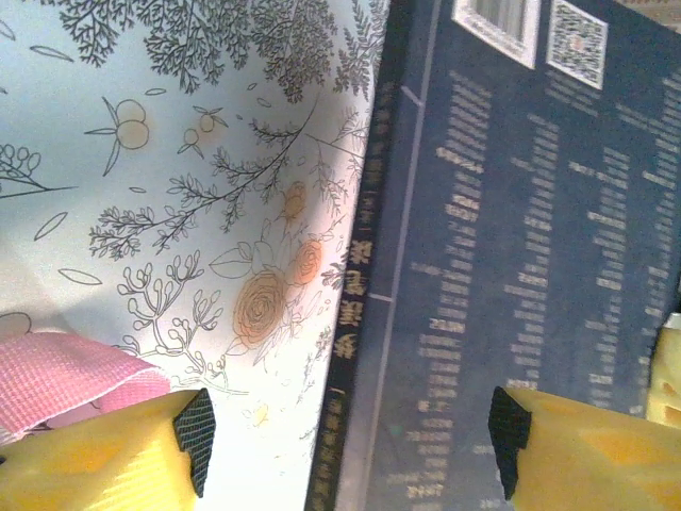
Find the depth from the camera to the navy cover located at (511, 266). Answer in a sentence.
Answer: The distance between the lens and the navy cover located at (511, 266) is 11.7 cm.
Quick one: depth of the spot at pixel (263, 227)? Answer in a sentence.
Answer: The spot at pixel (263, 227) lies at roughly 19.6 cm from the camera.
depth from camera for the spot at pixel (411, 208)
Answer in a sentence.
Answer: The spot at pixel (411, 208) lies at roughly 10.5 cm from the camera.
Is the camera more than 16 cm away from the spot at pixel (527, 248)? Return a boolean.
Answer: false
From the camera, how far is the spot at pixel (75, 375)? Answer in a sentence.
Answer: The depth of the spot at pixel (75, 375) is 11.1 cm.
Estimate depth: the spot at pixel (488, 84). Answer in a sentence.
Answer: Looking through the camera, the spot at pixel (488, 84) is about 11.7 cm away.
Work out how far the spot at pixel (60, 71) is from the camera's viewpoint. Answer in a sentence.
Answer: The camera is separated from the spot at pixel (60, 71) by 11.0 cm.
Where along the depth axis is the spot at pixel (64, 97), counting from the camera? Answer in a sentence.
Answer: The distance between the camera and the spot at pixel (64, 97) comes out to 11.2 cm.
